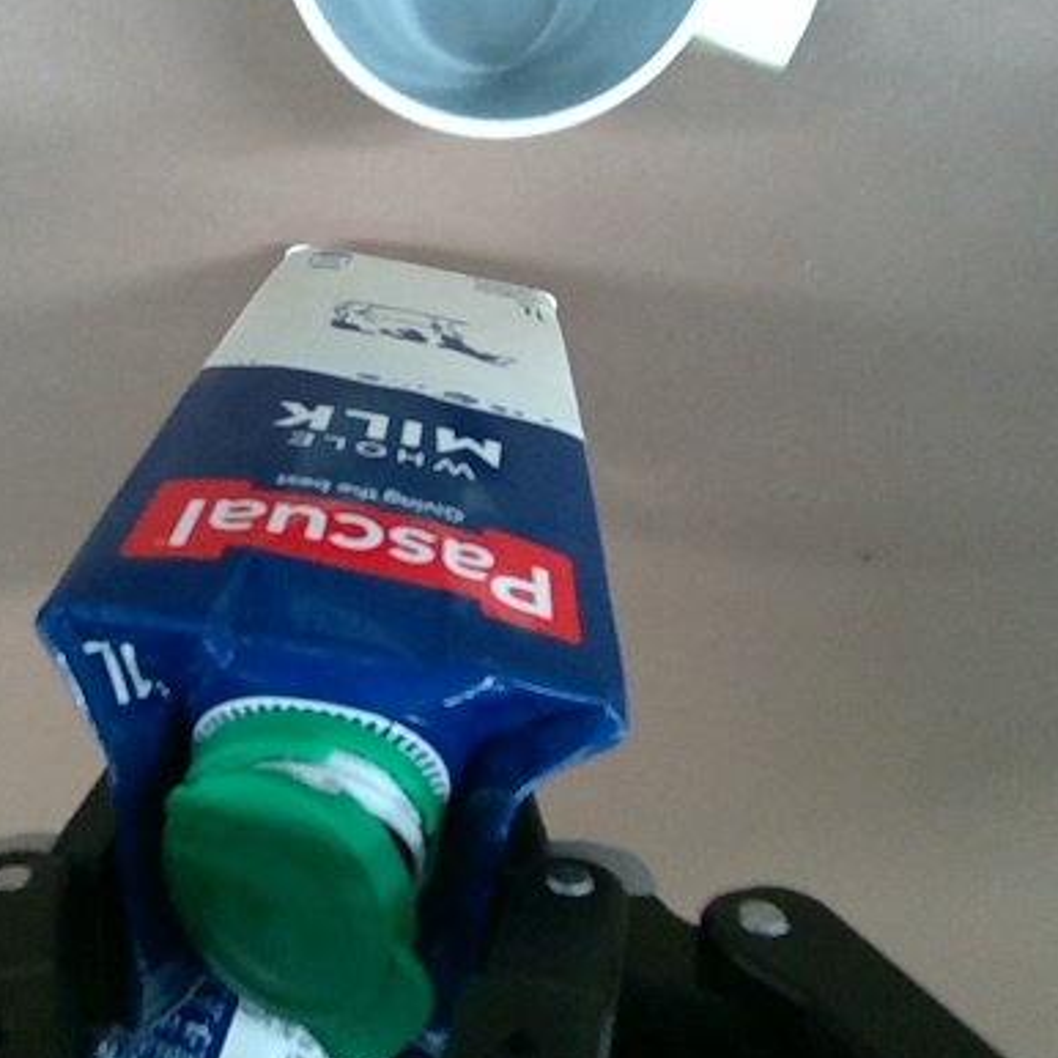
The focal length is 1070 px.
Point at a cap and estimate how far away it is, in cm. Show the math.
Location: (302, 818)
Edges: (292, 1018), (308, 711)
Apparent size = √((308 − 292)² + (1018 − 711)²) = 307 px
True size ≈ 3.4 cm
Distance = focal length × true size / apparent size = 1070 × 3.4 / 307 = 11.9 cm
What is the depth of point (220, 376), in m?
0.185
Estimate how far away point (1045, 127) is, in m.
0.289
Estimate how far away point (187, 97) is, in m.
0.295
